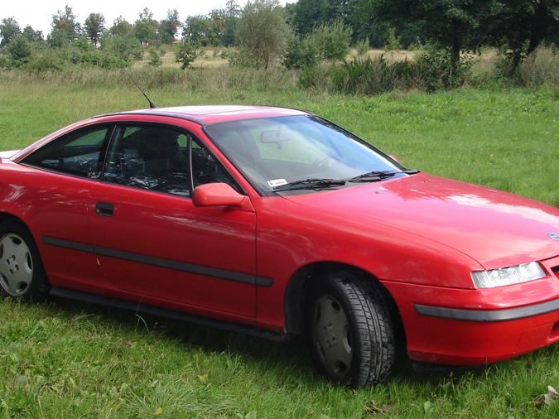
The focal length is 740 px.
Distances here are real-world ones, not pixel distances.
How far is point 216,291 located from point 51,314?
1.52 meters

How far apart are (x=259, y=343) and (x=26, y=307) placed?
5.71 ft

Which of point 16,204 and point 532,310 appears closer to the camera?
point 532,310

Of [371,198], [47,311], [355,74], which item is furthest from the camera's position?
[355,74]

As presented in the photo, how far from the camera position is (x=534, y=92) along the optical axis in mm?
19397

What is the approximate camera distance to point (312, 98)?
20.9 meters

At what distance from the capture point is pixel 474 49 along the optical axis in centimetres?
2707

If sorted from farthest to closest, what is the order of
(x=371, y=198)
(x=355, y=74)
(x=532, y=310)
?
1. (x=355, y=74)
2. (x=371, y=198)
3. (x=532, y=310)

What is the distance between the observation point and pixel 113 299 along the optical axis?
193 inches

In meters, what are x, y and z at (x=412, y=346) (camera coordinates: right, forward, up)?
(0.65, 3.66, -0.67)

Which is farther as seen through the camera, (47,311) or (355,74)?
(355,74)

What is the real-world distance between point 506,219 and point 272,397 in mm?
1567

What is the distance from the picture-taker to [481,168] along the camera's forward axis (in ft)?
31.5

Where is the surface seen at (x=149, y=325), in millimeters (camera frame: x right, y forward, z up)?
(-870, 4990, -773)

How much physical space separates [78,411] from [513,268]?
7.18 ft

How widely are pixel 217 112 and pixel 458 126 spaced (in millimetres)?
10291

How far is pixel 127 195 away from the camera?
4689 mm

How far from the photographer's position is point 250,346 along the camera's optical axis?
4.59m

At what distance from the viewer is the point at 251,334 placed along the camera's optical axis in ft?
13.8

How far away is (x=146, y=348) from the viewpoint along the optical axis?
4440 millimetres

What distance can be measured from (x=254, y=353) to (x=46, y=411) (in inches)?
53.1

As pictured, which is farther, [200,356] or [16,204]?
[16,204]

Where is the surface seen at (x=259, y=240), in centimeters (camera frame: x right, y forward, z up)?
(-11, 407, -17)
